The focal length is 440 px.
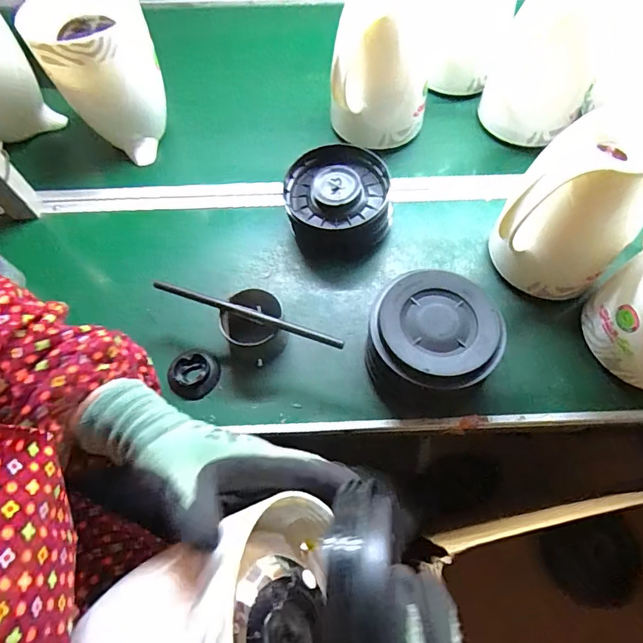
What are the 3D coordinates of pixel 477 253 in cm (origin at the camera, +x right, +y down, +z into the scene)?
(21.0, -9.1, 58.5)

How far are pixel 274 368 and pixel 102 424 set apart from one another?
240 mm

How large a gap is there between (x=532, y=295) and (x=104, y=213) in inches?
22.36

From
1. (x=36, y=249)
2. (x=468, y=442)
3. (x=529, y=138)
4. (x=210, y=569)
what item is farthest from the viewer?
(x=468, y=442)

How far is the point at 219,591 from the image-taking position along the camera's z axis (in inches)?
8.84

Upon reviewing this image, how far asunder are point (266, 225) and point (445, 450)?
0.569 m

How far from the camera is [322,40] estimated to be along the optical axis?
0.669 meters

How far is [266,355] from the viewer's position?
51.9 centimetres

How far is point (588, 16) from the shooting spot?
22.84 inches

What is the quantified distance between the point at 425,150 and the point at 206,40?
0.367m

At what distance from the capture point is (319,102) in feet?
2.131

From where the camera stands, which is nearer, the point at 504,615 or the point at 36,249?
the point at 36,249

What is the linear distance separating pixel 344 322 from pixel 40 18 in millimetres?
556

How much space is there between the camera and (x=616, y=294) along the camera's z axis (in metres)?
0.471

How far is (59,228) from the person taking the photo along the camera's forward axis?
596mm

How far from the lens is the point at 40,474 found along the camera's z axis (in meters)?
0.257

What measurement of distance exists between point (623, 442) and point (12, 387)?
0.897 m

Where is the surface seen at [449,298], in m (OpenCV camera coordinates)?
(0.138, -0.025, 0.472)

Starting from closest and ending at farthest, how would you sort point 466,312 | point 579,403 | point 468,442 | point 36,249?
1. point 466,312
2. point 579,403
3. point 36,249
4. point 468,442

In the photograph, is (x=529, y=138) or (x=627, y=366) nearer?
(x=627, y=366)

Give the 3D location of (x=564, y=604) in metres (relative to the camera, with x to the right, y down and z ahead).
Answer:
(0.375, 0.435, 0.680)

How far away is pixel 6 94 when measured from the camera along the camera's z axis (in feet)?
2.007
